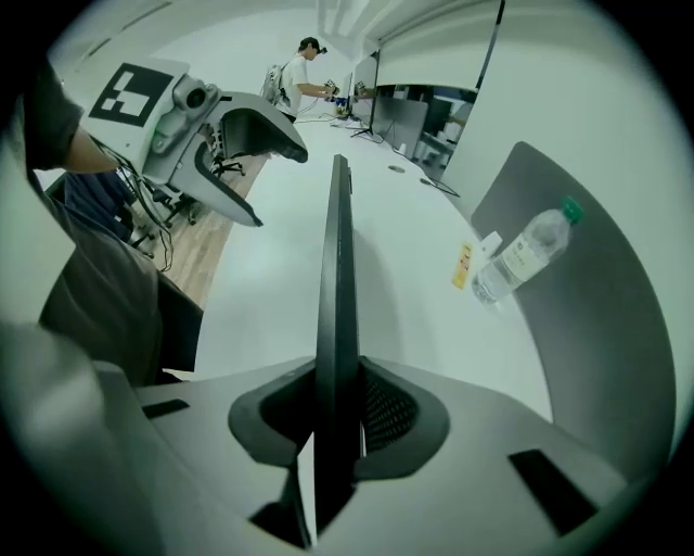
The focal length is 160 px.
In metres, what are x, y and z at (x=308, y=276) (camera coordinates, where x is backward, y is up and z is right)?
(-0.254, -0.001, -0.060)

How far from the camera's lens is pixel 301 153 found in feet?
0.505

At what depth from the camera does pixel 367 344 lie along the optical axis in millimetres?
216

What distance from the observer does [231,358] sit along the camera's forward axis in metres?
0.173

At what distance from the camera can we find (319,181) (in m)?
0.402

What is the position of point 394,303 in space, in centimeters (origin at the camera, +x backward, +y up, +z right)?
(-25.6, -4.4, 7.6)

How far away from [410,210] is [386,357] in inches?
14.37

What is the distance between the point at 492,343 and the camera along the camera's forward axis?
243mm

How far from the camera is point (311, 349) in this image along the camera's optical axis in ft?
0.659

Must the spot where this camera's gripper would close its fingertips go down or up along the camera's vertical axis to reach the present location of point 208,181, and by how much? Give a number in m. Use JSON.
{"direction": "up", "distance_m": 0.134}

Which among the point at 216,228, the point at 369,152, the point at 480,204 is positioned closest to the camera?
the point at 480,204

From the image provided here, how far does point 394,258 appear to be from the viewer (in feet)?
0.999

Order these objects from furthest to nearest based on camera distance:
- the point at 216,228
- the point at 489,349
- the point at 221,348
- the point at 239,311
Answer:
the point at 216,228, the point at 489,349, the point at 239,311, the point at 221,348

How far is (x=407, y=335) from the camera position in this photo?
0.232m

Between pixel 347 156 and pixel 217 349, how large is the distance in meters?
0.664

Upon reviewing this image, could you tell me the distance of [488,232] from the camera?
11.92 inches

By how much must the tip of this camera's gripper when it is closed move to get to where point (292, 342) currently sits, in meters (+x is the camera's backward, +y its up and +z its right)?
(-0.094, -0.034, -0.064)

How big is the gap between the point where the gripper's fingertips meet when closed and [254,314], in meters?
0.159

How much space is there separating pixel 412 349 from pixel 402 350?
0.66 inches

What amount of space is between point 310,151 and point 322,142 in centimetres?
13.3

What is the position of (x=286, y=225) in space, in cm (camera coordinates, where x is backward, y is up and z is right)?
(-30.2, 9.9, -11.7)

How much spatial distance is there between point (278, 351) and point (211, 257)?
1668mm

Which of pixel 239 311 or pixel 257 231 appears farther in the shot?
pixel 257 231

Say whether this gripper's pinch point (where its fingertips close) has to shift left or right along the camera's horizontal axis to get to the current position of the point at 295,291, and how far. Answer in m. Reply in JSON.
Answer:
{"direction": "left", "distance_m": 0.069}

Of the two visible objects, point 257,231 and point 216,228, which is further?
point 216,228

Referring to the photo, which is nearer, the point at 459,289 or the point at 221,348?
the point at 221,348

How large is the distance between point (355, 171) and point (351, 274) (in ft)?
1.574
